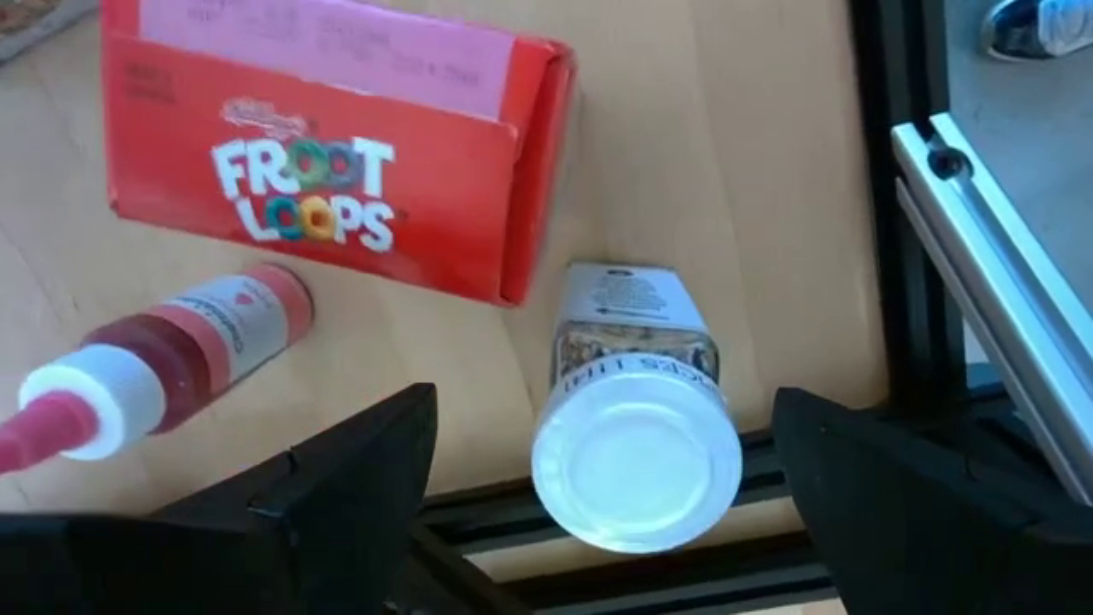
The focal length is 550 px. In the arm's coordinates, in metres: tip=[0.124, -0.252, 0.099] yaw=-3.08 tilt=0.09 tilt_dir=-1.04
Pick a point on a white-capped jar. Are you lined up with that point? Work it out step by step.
White-capped jar: at (634, 436)
Spot straight below the gripper: (602, 405)
Offset right in the picture ≈ 0.007 m
Offset up in the picture ≈ -0.006 m
Picture right, in the arm's axes = (cos(yaw), sin(yaw)) = (cos(-3.08), sin(-3.08)) = (-0.998, -0.062)
Picture up, in the arm's axes = (-sin(yaw), cos(yaw)) = (0.062, -0.998)
Move = offset right × picture right + offset up × picture up = 0.007 × (-0.998, -0.062) + (-0.006) × (0.062, -0.998) = (-0.007, 0.006) m
Goal = tip + move = (0.124, -0.252) + (-0.007, 0.006) = (0.117, -0.246) m
Distance to move = √((-0.007)² + 0.006²) = 0.009 m
Lined up (within 0.02 m)? 0.009 < 0.02, so yes
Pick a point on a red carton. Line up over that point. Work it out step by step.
Red carton: at (333, 163)
Spot straight below the gripper: (602, 405)
Offset right in the picture ≈ -0.042 m
Offset up in the picture ≈ 0.048 m
Picture right, in the arm's axes = (cos(yaw), sin(yaw)) = (cos(-3.08), sin(-3.08)) = (-0.998, -0.062)
Picture up, in the arm's axes = (-sin(yaw), cos(yaw)) = (0.062, -0.998)
Move = offset right × picture right + offset up × picture up = -0.042 × (-0.998, -0.062) + 0.048 × (0.062, -0.998) = (0.045, -0.045) m
Goal = tip + move = (0.124, -0.252) + (0.045, -0.045) = (0.169, -0.297) m
Distance to move = √(0.045² + (-0.045)²) = 0.064 m
Lined up before moving (within 0.02 m)? 0.064 ≥ 0.02, so no
